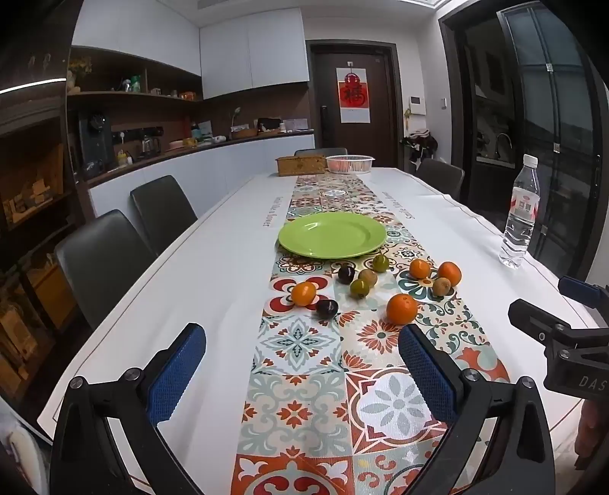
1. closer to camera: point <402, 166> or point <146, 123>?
Point <146, 123>
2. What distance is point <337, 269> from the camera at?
0.4 meters
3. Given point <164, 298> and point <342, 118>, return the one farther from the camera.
Point <342, 118>
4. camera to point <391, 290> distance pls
0.3 meters
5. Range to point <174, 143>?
1.5 meters
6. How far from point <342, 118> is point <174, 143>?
1.7 meters
